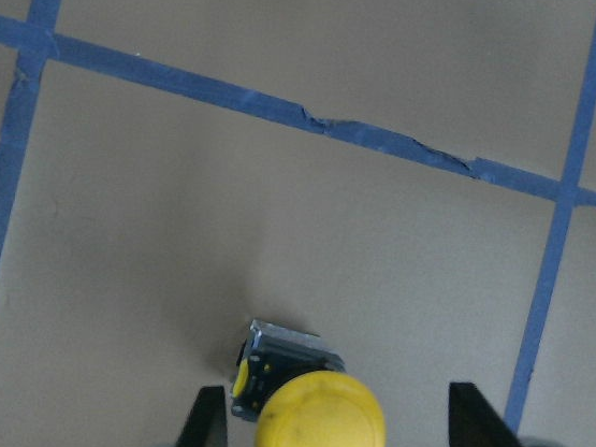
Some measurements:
Operator: Please report the left/right offset of the yellow cap at (321,424) from the gripper. (Unit: meters)
Robot: left 0.005 metres
Operator: How far is the yellow cap at (321,424) from me, looking through this camera, in meters?
Robot: 0.138 metres
